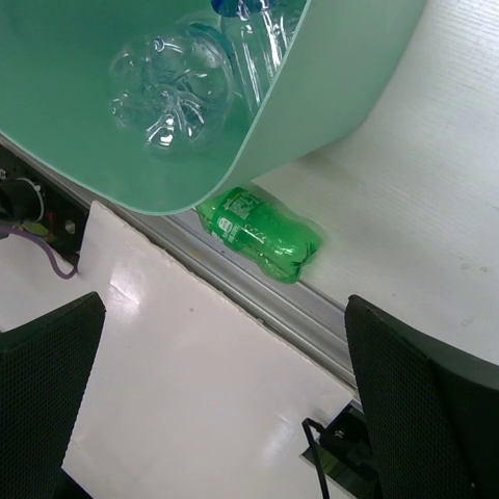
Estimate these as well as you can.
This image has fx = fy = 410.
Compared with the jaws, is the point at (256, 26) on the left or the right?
right
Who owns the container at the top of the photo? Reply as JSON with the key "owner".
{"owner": "can't tell from the photo"}
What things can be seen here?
There is a green bin with clear plastic bottles in it, a green plastic bottle beside it, a metal rail, a white panel, some cables and two dark gripper fingers.
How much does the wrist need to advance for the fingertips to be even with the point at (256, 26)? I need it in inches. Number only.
8.2
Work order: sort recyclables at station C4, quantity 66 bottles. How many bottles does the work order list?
The work order lists 66 bottles.
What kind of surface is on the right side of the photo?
It is a pale, whitish surface with a faint wood-like grain.
